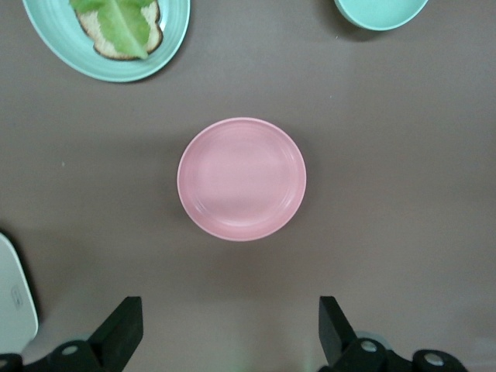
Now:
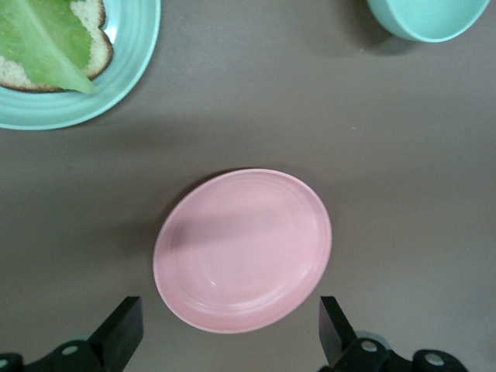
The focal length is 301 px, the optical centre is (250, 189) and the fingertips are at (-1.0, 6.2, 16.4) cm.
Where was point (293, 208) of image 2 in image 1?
[278, 152]
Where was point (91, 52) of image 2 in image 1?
[149, 36]
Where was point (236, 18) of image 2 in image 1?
[242, 15]
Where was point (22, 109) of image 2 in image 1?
[110, 70]
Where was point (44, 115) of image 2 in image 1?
[120, 74]
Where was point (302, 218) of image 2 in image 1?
[284, 160]
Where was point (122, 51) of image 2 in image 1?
[168, 36]
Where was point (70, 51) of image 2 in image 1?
[137, 35]
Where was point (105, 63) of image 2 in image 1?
[157, 43]
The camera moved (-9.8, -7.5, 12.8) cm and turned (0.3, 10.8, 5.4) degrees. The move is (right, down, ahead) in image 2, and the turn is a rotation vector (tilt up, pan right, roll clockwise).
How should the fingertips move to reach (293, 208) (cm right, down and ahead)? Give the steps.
In image 1: (278, 152)
Lens distortion: small
Corrected for the turn = (278, 152) rotated by (-0.3, -10.8, -5.4) degrees = (218, 154)
Parallax in x = 218 − 293 = -75 px
Pixels from centre = 218 − 250 = -32 px
Depth = (focal length × move right − pixels from centre × move ahead) ÷ parallax = (301 × (-9.8) − (-32) × 12.8) ÷ (-75) = (-2949.8 − (-409.6)) ÷ (-75) = -2540.2 ÷ (-75) = 33.9 cm
Right of the camera = (x − centre x) × depth ÷ focal length = (293 − 250) × 33.9 ÷ 301 = 4.8 cm
Down from the camera = (y − centre y) × depth ÷ focal length = (208 − 189) × 33.9 ÷ 301 = 2.1 cm
From the fingertips = (right, down, depth) − fingertips = (4.8, 2.1, 33.9) − (-1.0, 6.2, 16.4) = (5.8, -4.1, 17.5) cm
Between the fingers? no
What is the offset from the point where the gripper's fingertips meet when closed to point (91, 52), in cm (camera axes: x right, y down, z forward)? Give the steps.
In image 1: (149, 36)
Lens distortion: small
Corrected for the turn = (149, 36) rotated by (-0.3, -10.8, -5.4) degrees = (65, 38)
Parallax in x = 65 − 91 = -26 px
Pixels from centre = 65 − 250 = -185 px
Depth = (focal length × move right − pixels from centre × move ahead) ÷ parallax = (301 × (-9.8) − (-185) × 12.8) ÷ (-26) = (-2949.8 − (-2368)) ÷ (-26) = -581.8 ÷ (-26) = 22.4 cm
Right of the camera ≈ -12.0 cm
Down from the camera ≈ -10.3 cm
From the fingertips = (right, down, depth) − fingertips = (-12.0, -10.3, 22.4) − (-1.0, 6.2, 16.4) = (-11.0, -16.5, 6.0) cm
Between the fingers? no
